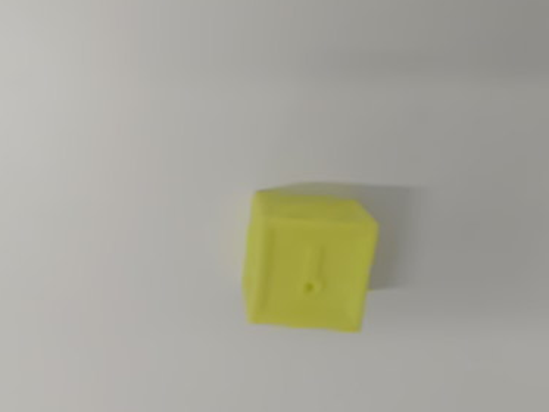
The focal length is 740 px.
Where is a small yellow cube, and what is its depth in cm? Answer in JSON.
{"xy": [311, 243], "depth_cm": 34.9}
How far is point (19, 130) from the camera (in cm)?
38.3
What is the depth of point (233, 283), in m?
0.41
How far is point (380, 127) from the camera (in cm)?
38.0
